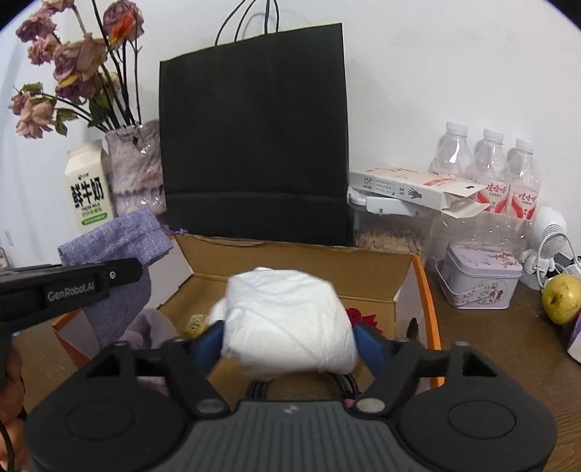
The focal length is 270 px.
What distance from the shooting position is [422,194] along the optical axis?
26.3 centimetres

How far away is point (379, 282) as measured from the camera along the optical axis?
1.030ft

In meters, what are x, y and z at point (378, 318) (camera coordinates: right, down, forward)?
(0.103, 0.095, 0.297)

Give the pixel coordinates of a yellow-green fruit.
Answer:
(562,297)

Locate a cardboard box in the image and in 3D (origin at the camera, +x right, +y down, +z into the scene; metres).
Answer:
[291,261], at (0.001, 0.031, 0.337)

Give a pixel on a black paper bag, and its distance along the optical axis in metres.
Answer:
[254, 136], 0.306 metres

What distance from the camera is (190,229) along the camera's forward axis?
1.241 ft

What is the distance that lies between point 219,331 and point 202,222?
27.8 cm

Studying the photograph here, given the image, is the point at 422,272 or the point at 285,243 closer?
the point at 422,272

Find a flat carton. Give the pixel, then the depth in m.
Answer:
[412,188], 0.272 m

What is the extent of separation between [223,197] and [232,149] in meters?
0.064

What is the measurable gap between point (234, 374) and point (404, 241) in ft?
0.833

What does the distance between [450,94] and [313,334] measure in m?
0.400

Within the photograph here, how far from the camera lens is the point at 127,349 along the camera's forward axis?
2.91 inches

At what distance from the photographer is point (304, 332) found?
0.379 feet

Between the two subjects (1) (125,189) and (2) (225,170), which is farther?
(1) (125,189)

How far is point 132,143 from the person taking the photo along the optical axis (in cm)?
33.7

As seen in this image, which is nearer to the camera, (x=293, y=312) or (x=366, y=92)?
(x=293, y=312)

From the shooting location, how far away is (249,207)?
0.342 metres

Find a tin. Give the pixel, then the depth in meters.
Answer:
(478, 275), 0.273 meters

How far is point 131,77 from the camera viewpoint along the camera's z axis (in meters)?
0.417

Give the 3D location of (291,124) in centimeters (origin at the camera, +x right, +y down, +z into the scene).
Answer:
(0.1, -12.5, 28.8)
